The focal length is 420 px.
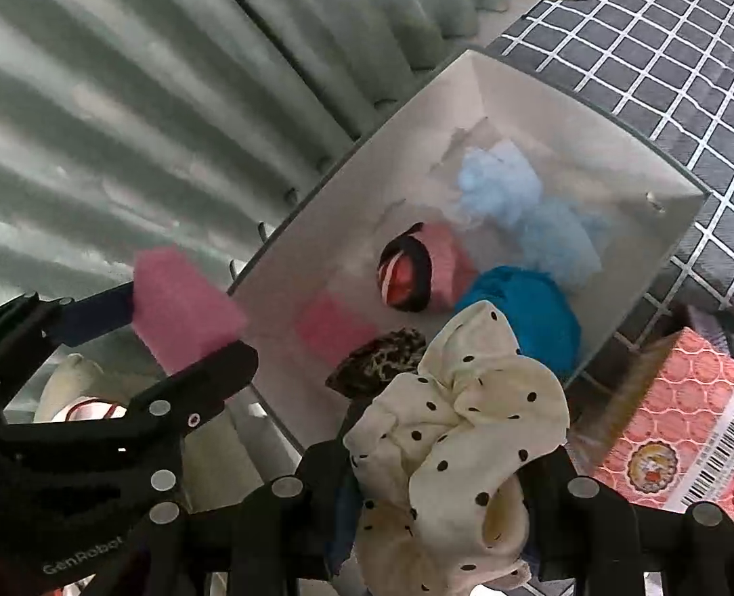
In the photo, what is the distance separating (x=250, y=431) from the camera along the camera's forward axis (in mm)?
1005

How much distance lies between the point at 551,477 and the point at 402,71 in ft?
3.38

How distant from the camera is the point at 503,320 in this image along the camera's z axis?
0.11 metres

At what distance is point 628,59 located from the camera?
298mm

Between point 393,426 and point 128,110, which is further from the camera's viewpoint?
point 128,110

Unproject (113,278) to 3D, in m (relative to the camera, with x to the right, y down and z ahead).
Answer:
(-0.557, -0.042, 0.788)

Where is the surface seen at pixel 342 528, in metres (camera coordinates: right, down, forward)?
(-0.006, 0.046, 0.075)

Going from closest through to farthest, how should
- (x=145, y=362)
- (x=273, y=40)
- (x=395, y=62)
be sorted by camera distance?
(x=273, y=40) < (x=395, y=62) < (x=145, y=362)

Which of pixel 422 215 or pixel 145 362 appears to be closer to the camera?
pixel 422 215

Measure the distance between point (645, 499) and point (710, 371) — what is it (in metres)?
0.06

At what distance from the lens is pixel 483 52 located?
0.26 meters

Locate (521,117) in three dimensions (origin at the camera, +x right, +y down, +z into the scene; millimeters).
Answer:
(120, -148, 298)

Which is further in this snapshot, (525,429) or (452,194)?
(452,194)

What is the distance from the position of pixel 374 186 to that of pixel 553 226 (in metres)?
0.14

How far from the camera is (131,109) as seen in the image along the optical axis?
0.59 metres

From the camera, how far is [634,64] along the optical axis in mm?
295

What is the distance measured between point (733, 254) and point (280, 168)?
90.5 centimetres

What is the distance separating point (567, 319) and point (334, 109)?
0.84 metres

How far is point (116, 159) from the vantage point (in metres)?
0.64

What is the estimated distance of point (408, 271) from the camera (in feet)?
0.97

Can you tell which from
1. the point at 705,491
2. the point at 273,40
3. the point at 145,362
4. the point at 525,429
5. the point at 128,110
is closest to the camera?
the point at 525,429

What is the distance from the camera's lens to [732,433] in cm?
11.2

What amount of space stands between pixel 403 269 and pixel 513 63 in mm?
169
